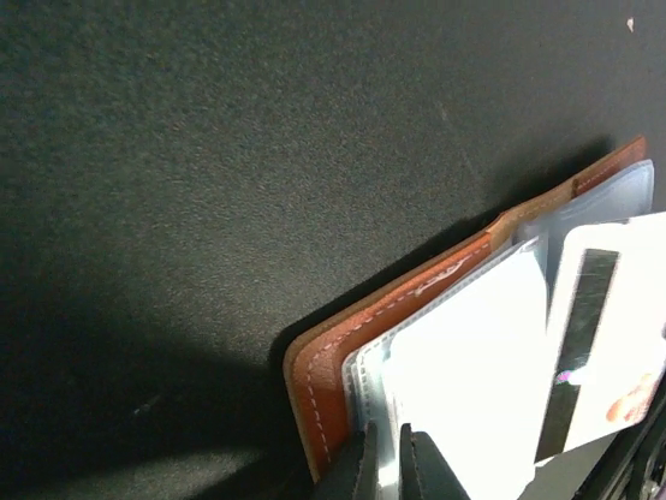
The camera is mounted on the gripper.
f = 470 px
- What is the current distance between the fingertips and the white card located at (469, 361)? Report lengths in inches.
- 1.1in
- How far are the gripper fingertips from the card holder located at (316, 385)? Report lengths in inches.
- 1.0in
